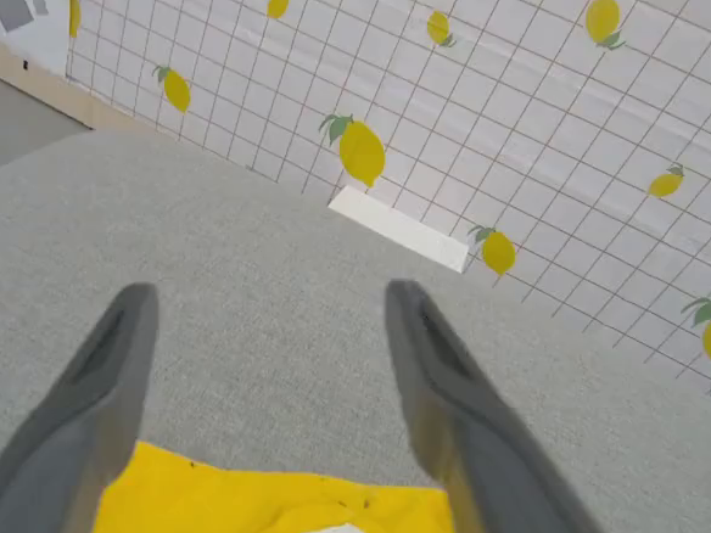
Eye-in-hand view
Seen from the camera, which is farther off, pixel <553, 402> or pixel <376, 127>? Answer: pixel <376, 127>
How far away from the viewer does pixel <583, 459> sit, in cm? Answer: 32.5 cm
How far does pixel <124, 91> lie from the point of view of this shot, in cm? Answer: 99.0 cm
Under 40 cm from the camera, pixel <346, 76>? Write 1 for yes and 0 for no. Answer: 0
